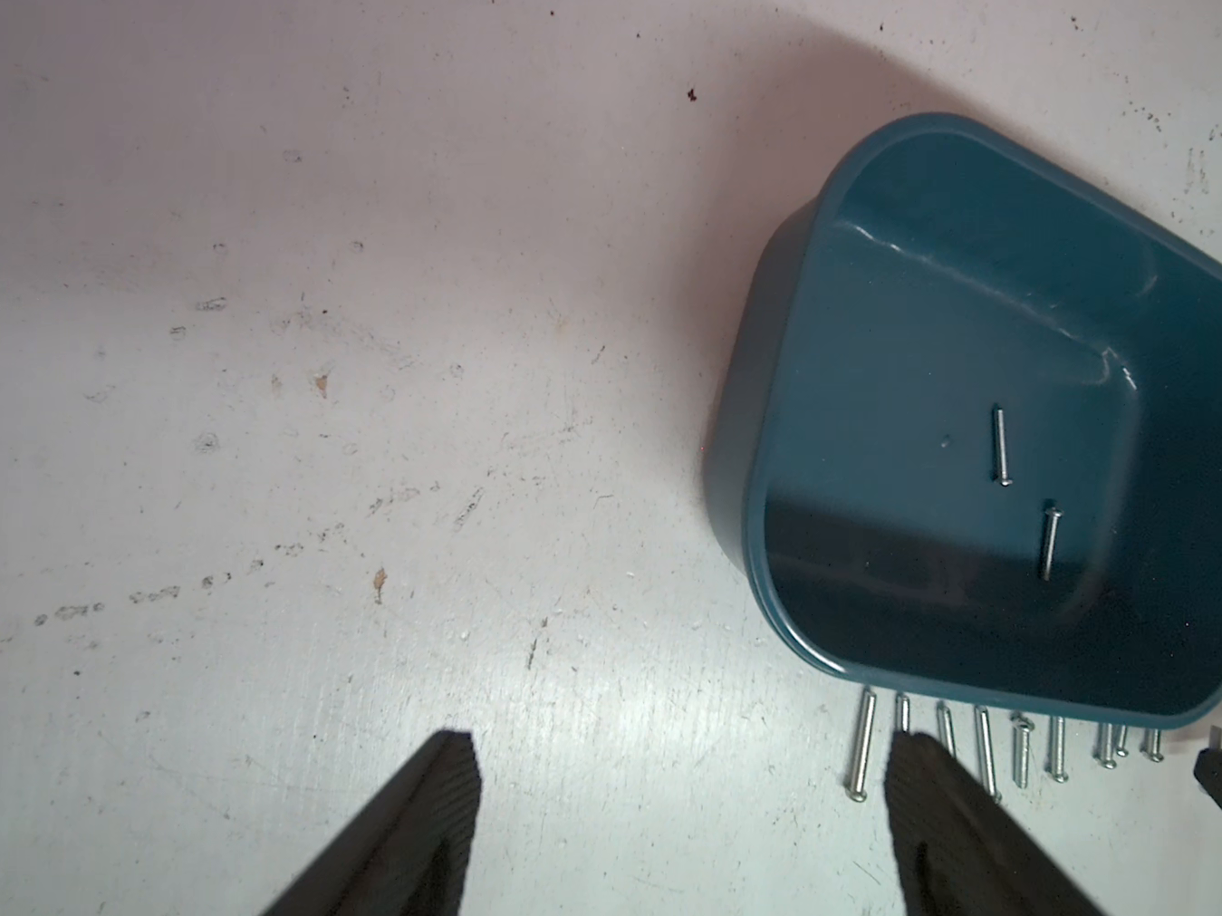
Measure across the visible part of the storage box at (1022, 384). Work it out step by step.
Real span: about 16.5 cm
Endpoints: (941, 697), (1076, 178)
Span in pixels = sqrt((1076 - 941)^2 + (697 - 178)^2) = 536 px
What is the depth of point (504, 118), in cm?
20.2
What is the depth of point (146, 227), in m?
0.173
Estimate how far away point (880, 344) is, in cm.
25.4
